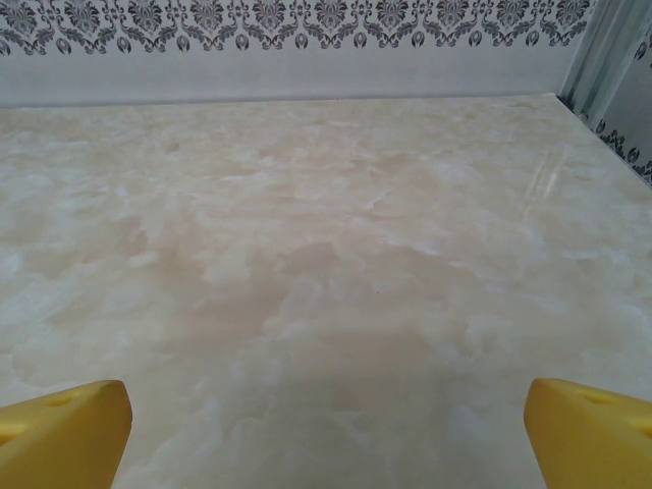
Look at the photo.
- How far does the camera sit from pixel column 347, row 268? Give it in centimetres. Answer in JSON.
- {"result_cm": 24.1}
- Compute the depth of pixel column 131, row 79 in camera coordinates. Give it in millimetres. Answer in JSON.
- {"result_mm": 420}
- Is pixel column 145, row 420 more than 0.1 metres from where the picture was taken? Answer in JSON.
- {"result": true}
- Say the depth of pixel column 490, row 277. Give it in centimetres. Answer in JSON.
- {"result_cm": 23.5}
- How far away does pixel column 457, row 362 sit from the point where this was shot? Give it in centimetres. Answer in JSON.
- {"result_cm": 19.7}
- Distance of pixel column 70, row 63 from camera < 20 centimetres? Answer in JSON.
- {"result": false}
